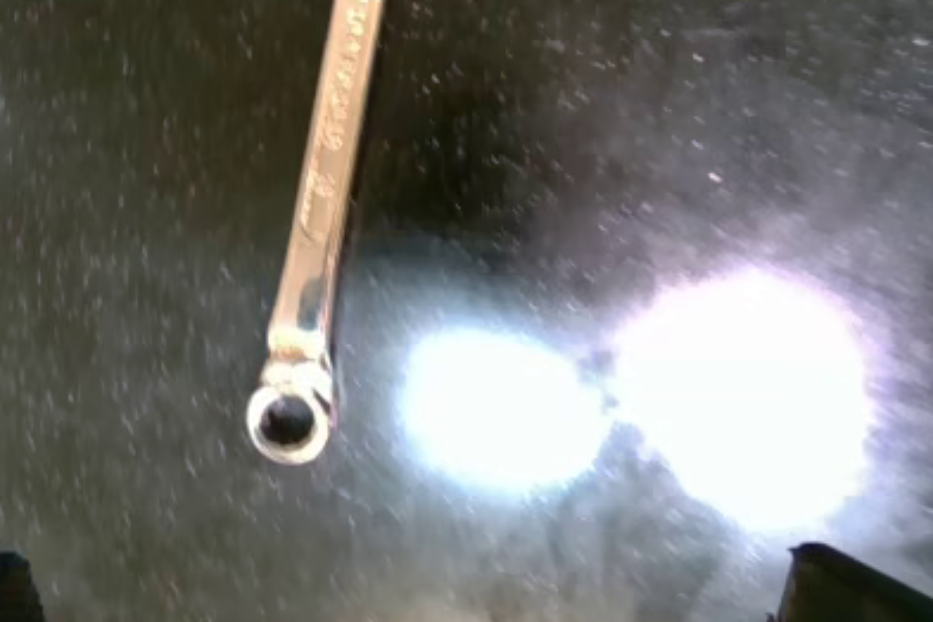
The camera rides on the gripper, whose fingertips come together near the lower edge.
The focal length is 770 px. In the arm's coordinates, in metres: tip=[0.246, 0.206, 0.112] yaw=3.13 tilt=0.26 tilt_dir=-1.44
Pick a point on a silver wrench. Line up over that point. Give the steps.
Silver wrench: pixel (293, 407)
Spot straight below the gripper: (433, 367)
Gap right in the image ≈ -0.037 m
Gap up in the image ≈ -0.009 m
Image right, in the arm's axes = (cos(yaw), sin(yaw)) = (cos(3.13), sin(3.13)) = (-1.000, 0.012)
Image up, in the arm's axes = (-sin(yaw), cos(yaw)) = (-0.012, -1.000)
Move = gap right * image right + gap up * image up = -0.037 * (-1.000, 0.012) + (-0.009) * (-0.012, -1.000) = (0.037, 0.009) m
Goal = tip + move = (0.246, 0.206) + (0.037, 0.009) = (0.283, 0.215) m
Distance to move = sqrt(0.037^2 + 0.009^2) = 0.038 m
Lined up before moving (within 0.02 m)? 0.038 >= 0.02, so no
